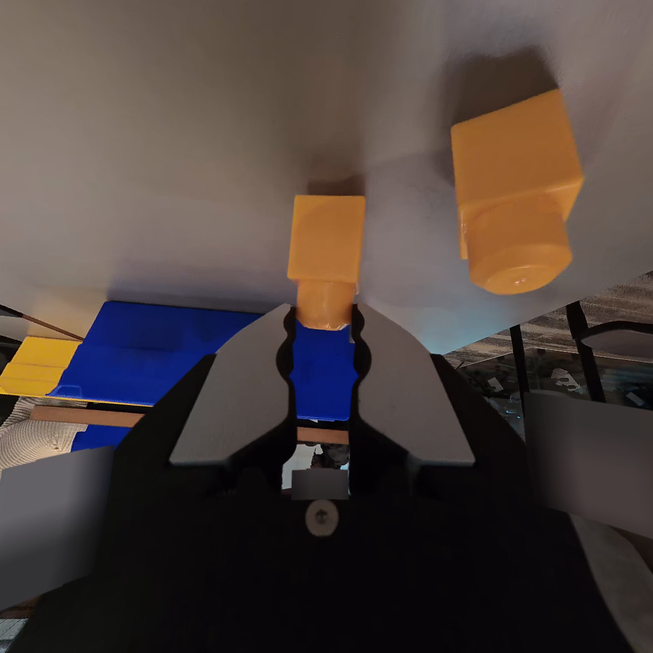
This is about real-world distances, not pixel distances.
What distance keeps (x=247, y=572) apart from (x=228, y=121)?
136 millimetres

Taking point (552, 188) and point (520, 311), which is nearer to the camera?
point (552, 188)

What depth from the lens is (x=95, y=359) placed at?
0.266m

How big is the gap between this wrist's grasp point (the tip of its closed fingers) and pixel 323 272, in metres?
0.031

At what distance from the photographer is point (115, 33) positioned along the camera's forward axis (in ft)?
0.274

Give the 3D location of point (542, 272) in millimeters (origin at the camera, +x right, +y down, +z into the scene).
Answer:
(66, -16, 83)

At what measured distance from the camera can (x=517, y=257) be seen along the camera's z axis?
8.0cm

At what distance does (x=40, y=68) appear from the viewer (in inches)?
3.69

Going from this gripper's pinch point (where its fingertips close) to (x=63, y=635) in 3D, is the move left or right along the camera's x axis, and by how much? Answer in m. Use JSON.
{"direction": "left", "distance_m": 0.035}

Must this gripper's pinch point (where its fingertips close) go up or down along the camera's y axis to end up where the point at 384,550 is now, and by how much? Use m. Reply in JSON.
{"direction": "down", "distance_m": 0.046}

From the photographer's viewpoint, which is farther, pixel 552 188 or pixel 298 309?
pixel 298 309

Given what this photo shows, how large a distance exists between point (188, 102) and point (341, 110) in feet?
0.185

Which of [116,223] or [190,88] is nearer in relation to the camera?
[190,88]

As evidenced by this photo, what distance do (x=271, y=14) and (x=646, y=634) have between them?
45.0 cm

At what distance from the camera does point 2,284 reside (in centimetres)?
27.8

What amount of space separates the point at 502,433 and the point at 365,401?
3.4cm

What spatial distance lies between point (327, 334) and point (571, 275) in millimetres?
199

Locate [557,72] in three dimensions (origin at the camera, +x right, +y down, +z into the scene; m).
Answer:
(0.071, -0.078, 0.084)

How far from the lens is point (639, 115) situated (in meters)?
0.093

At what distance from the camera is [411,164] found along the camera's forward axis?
0.384 feet

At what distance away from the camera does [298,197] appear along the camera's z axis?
0.118 m

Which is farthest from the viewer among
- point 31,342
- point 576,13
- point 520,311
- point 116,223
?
point 31,342

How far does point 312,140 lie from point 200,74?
1.66 inches

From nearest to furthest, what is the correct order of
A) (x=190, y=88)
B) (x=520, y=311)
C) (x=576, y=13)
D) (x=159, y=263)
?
1. (x=576, y=13)
2. (x=190, y=88)
3. (x=159, y=263)
4. (x=520, y=311)

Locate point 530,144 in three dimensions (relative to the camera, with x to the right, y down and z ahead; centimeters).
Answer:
(6.3, -5.6, 8.4)

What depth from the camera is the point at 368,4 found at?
0.073 meters

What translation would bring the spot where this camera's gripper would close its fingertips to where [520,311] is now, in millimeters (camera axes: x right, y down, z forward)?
(173, -4, 100)
